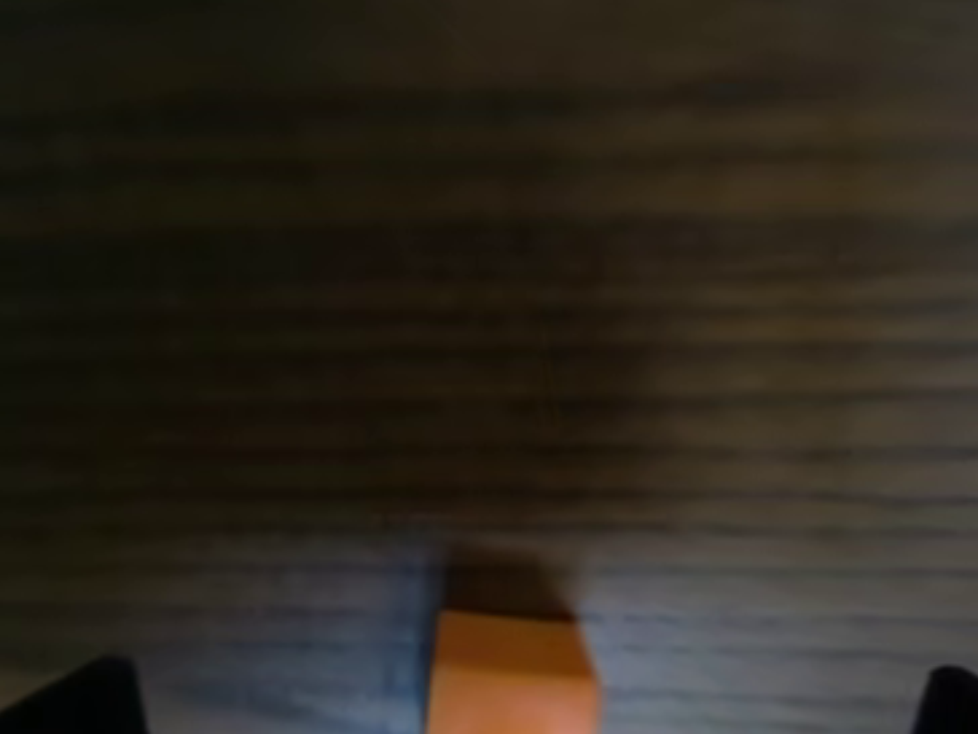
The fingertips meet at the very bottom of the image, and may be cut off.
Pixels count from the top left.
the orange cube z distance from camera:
13.1 centimeters
